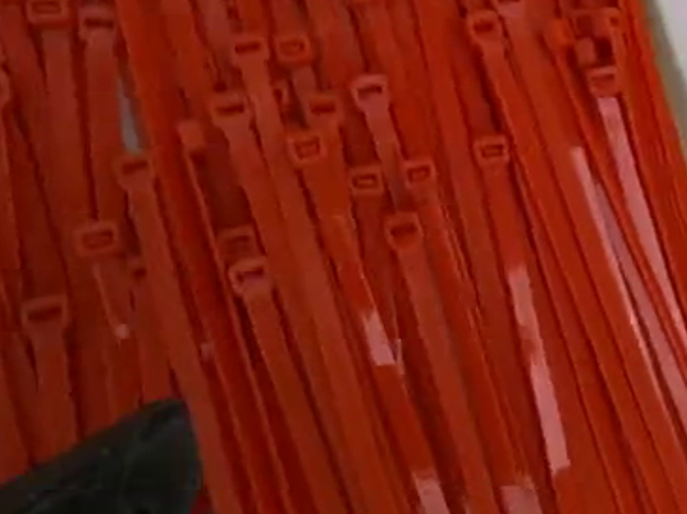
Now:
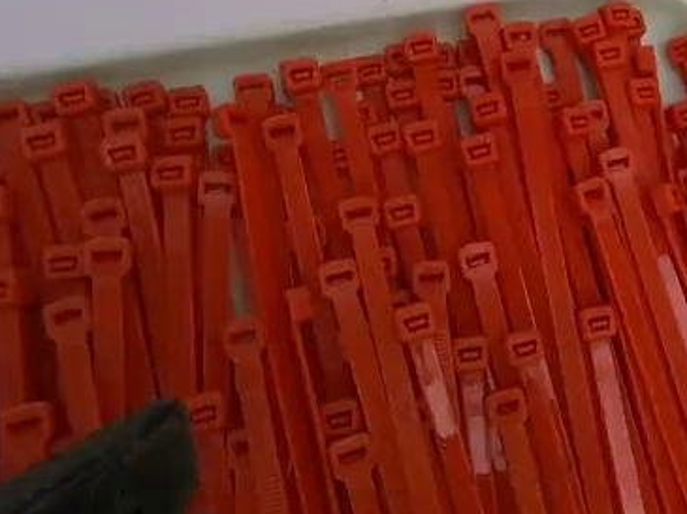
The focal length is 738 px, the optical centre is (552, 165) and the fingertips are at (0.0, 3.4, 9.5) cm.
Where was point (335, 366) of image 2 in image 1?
[230, 191]
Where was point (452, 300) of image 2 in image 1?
[345, 131]
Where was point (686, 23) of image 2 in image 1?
out of view
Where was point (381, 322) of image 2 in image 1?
[275, 153]
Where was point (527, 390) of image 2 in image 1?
[423, 213]
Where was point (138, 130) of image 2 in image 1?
out of view
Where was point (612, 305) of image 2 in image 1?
[506, 135]
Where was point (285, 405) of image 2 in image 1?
[180, 230]
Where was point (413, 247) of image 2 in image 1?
[305, 82]
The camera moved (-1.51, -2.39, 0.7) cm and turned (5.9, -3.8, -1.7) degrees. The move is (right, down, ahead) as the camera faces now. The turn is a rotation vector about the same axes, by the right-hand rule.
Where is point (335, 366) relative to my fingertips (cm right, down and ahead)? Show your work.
Match in image 1: (230, 191)
Lens distortion: small
Corrected for the turn = (230, 191) rotated by (-5.9, 3.8, 1.7) degrees = (283, 257)
Disparity in y = 257 − 366 = -109 px
Pixels from centre = 257 − 165 = 92 px
Depth = (focal length × move down − pixels from centre × move ahead) ÷ disparity = (738 × (-2.39) − 92 × 0.7) ÷ (-109) = (-1763.82 − 64.4) ÷ (-109) = -1828.22 ÷ (-109) = 16.8 cm
Right of the camera = (x − centre x) × depth ÷ focal length = (335 − 552) × 16.8 ÷ 738 = -4.9 cm
Down from the camera = (y − centre y) × depth ÷ focal length = (366 − 165) × 16.8 ÷ 738 = 4.6 cm
From the fingertips = (right, down, depth) − fingertips = (-4.9, 4.6, 16.8) − (0.0, 3.4, 9.5) = (-4.9, 1.2, 7.3) cm
Between the fingers? no
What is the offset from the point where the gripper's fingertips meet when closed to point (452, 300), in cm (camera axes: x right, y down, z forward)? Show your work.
Match in image 1: (345, 131)
Lens distortion: small
Corrected for the turn = (345, 131) rotated by (-5.9, 3.8, 1.7) degrees = (397, 202)
Disparity in y = 202 − 300 = -98 px
Pixels from centre = 202 − 165 = 37 px
Depth = (focal length × move down − pixels from centre × move ahead) ÷ disparity = (738 × (-2.39) − 37 × 0.7) ÷ (-98) = (-1763.82 − 25.9) ÷ (-98) = -1789.72 ÷ (-98) = 18.3 cm
Right of the camera = (x − centre x) × depth ÷ focal length = (452 − 552) × 18.3 ÷ 738 = -2.5 cm
Down from the camera = (y − centre y) × depth ÷ focal length = (300 − 165) × 18.3 ÷ 738 = 3.3 cm
From the fingertips = (right, down, depth) − fingertips = (-2.5, 3.3, 18.3) − (0.0, 3.4, 9.5) = (-2.5, -0.1, 8.8) cm
Between the fingers? no
